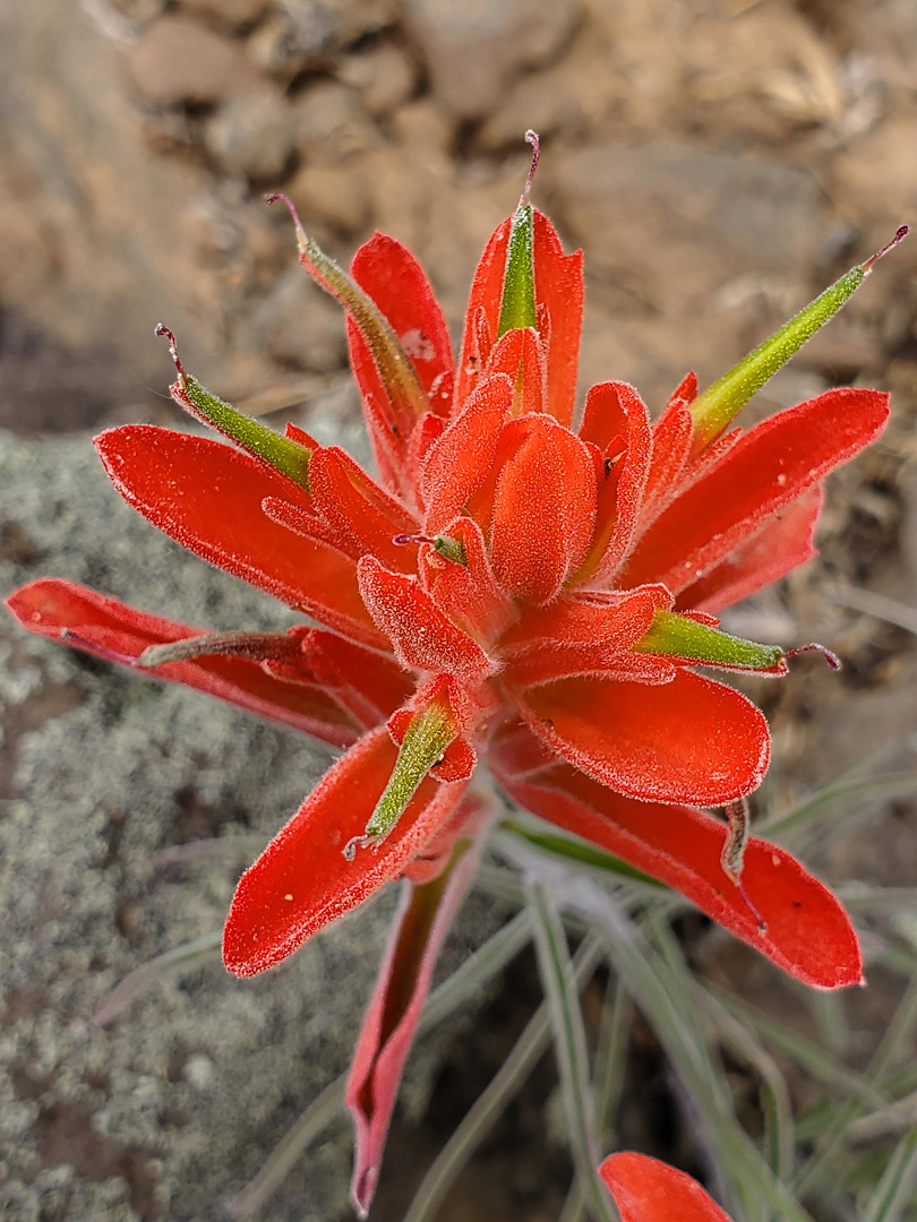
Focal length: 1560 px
How long is the red petal at (702, 875) please, in inches? 1.0 inches
Of the red petal at (702, 875) and the blurred stone at (687, 215), which sits deeper in the scene? the blurred stone
Depth estimate for the stigma tip at (534, 164), please. (Unit: inches) 3.8 inches
